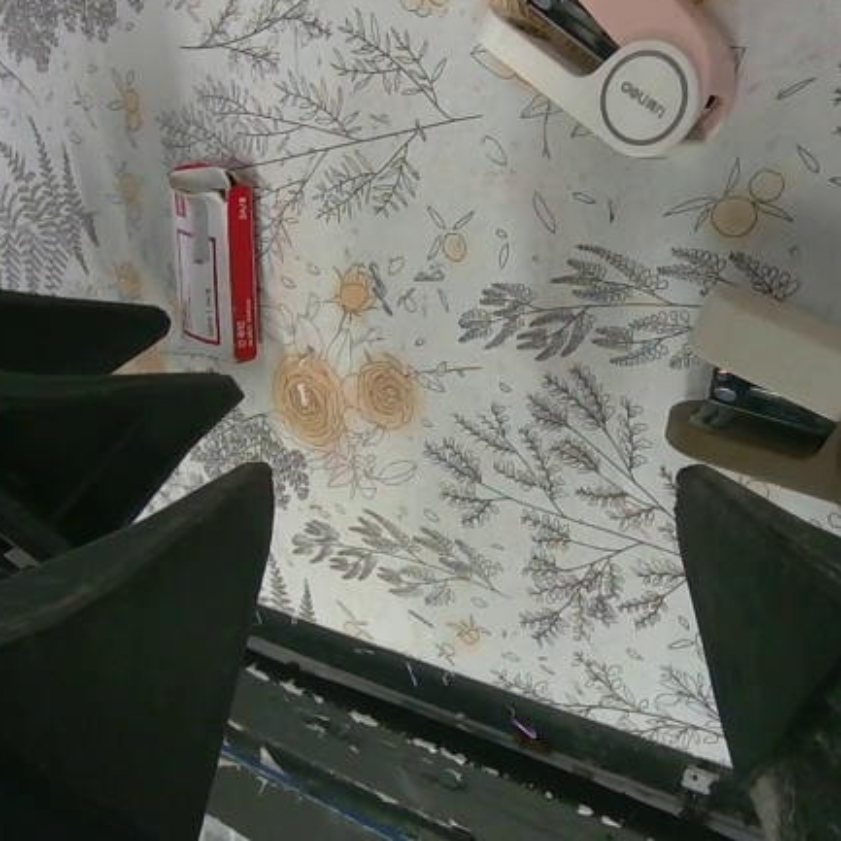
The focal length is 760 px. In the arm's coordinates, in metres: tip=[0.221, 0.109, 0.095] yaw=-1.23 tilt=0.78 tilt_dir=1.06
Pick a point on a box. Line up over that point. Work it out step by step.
Box: pixel (212, 204)
Going straight down, the gripper lands at: (648, 366)
Gap right in the image ≈ -0.164 m
Gap up in the image ≈ 0.041 m
Image right, in the arm's axes = (cos(yaw), sin(yaw)) = (cos(-1.23), sin(-1.23)) = (0.334, -0.942)
Image up, in the arm's axes = (-sin(yaw), cos(yaw)) = (0.942, 0.334)
Move = gap right · image right + gap up · image up = -0.164 · (0.334, -0.942) + 0.041 · (0.942, 0.334) = (-0.016, 0.168) m
Target = tip + move = (0.221, 0.109) + (-0.016, 0.168) = (0.205, 0.277) m
Distance to move = √((-0.016)² + 0.168²) = 0.169 m
Lined up to begin with (within 0.02 m)? 0.169 ≥ 0.02, so no
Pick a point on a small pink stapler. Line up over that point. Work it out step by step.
Small pink stapler: pixel (610, 39)
Going straight down, the gripper lands at: (648, 366)
Gap right in the image ≈ -0.007 m
Gap up in the image ≈ 0.086 m
Image right, in the arm's axes = (cos(yaw), sin(yaw)) = (cos(-1.23), sin(-1.23)) = (0.334, -0.942)
Image up, in the arm's axes = (-sin(yaw), cos(yaw)) = (0.942, 0.334)
Move = gap right · image right + gap up · image up = -0.007 · (0.334, -0.942) + 0.086 · (0.942, 0.334) = (0.079, 0.035) m
Target = tip + move = (0.221, 0.109) + (0.079, 0.035) = (0.300, 0.144) m
Distance to move = √(0.079² + 0.035²) = 0.086 m
Lined up to begin with (within 0.02 m)? 0.086 ≥ 0.02, so no
